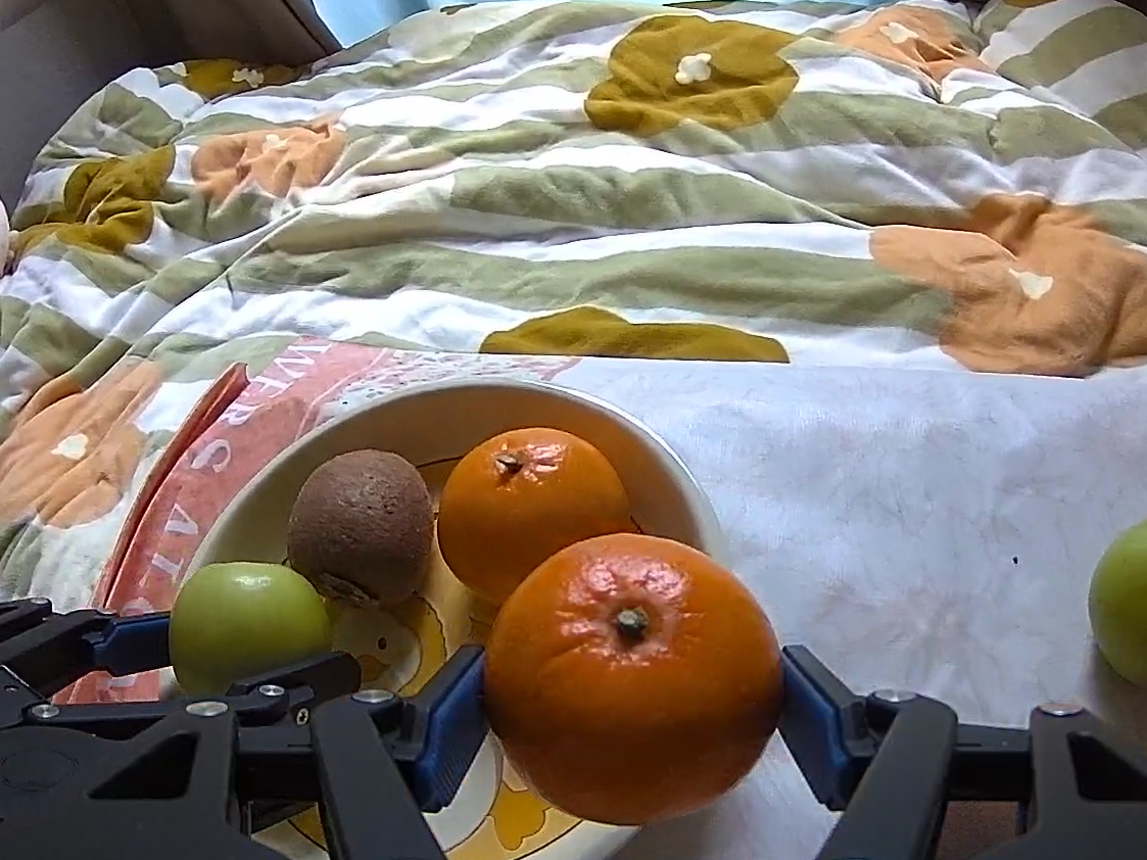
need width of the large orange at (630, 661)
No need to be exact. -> 0.05 m.
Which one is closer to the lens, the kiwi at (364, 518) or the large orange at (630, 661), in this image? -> The large orange.
